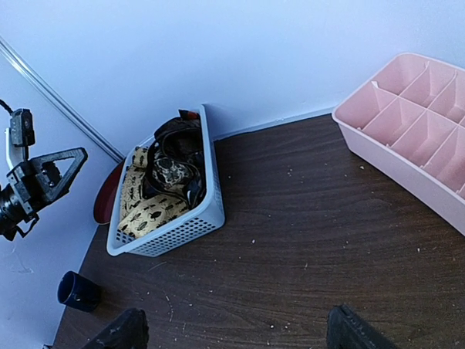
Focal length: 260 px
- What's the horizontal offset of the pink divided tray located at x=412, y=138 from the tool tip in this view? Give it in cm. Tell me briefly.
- About 27.4 cm to the right, I think.
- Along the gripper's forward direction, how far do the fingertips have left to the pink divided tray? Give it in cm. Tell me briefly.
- About 26.9 cm, forward only.
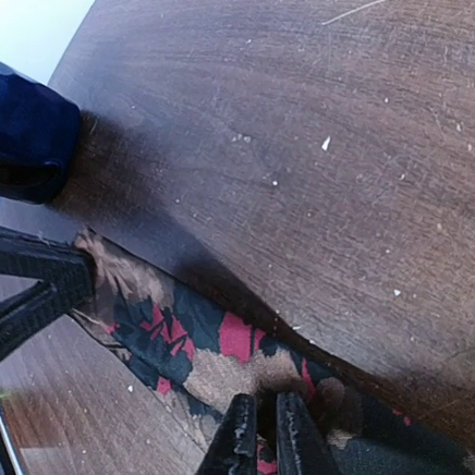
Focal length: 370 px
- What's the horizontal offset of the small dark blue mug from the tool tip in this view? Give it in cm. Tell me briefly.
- About 15.1 cm to the left, I think.
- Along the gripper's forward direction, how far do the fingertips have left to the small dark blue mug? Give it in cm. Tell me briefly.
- About 12.5 cm, forward only.
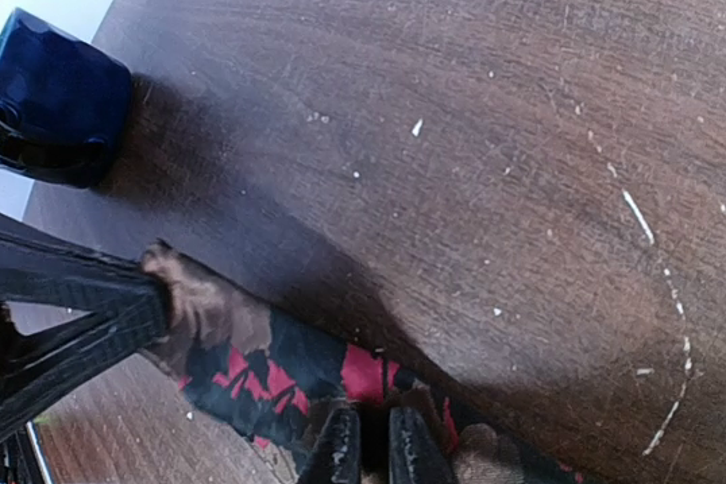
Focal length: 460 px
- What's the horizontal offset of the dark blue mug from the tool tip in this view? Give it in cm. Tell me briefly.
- About 16.0 cm to the left, I think.
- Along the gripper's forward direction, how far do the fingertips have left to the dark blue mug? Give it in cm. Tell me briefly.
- About 12.7 cm, forward only.
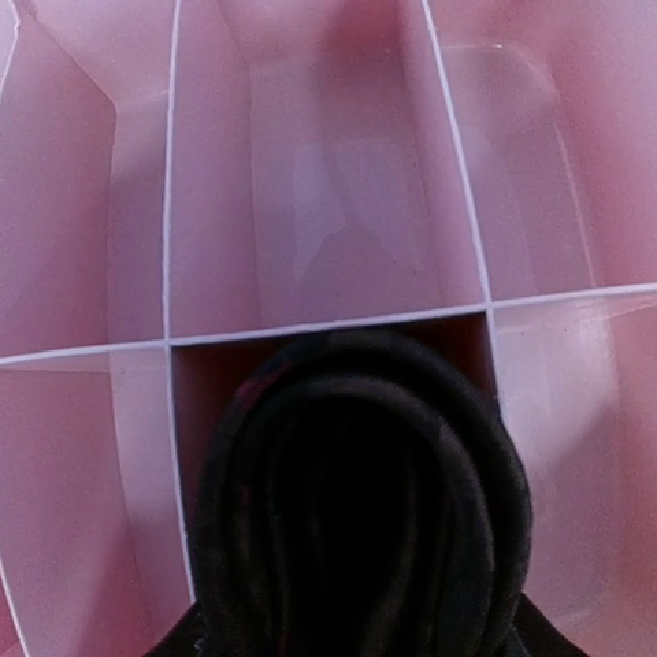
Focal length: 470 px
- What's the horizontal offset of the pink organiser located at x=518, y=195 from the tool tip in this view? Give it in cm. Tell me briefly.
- About 5.5 cm to the right, I think.
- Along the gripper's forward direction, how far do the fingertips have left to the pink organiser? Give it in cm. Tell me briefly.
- About 9.2 cm, forward only.
